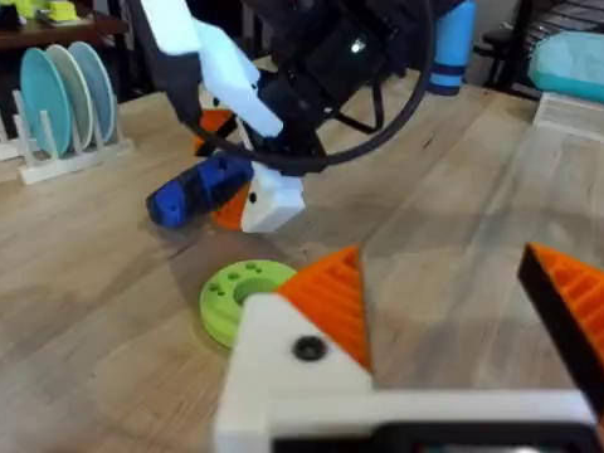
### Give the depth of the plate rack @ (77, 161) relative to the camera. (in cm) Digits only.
54.0

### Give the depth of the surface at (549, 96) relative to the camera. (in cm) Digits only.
74.3

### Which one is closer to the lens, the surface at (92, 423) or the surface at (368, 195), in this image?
surface at (92, 423)

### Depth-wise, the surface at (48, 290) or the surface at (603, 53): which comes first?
surface at (48, 290)

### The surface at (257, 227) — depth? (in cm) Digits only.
40.7

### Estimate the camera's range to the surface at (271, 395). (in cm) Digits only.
10.1

